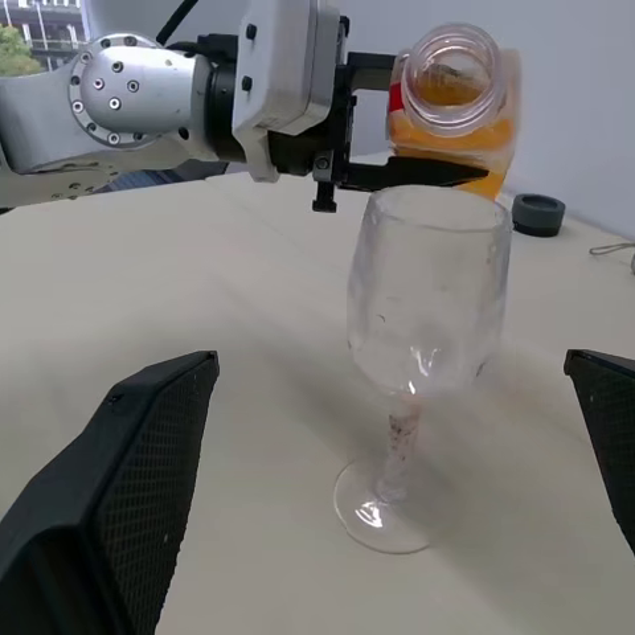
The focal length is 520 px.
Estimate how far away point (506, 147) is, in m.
0.25
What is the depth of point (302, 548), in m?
0.27
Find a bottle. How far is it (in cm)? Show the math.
Location: (454, 106)
Endpoints: (392, 80), (518, 125)
Span in pixels = sqrt((518 - 392)**2 + (125 - 80)**2) = 134 px
Physical span ~ 6.4 cm
Distance = focal length * physical span / span in pixels = 520 * 6.4 / 134 = 24.8 cm
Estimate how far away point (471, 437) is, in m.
0.35
